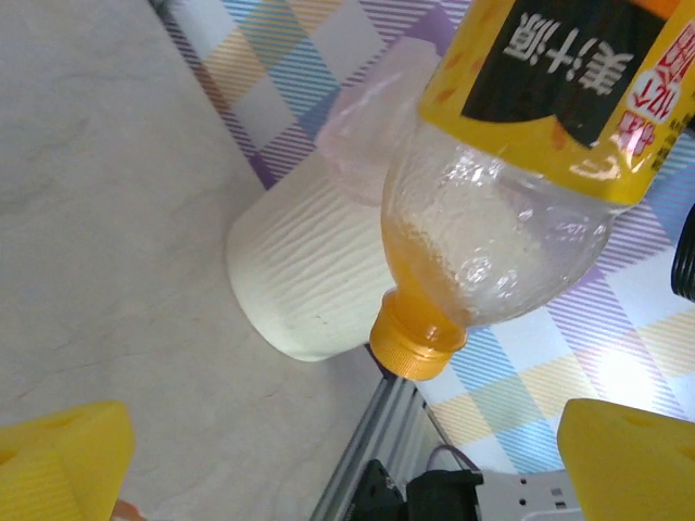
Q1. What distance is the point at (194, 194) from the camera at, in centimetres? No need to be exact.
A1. 51 centimetres

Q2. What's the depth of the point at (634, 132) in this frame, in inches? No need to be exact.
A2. 4 inches

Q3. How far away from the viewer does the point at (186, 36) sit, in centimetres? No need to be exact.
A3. 70 centimetres

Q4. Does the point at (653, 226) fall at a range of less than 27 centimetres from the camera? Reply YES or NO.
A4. NO

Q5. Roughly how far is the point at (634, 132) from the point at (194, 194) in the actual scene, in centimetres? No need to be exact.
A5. 48 centimetres

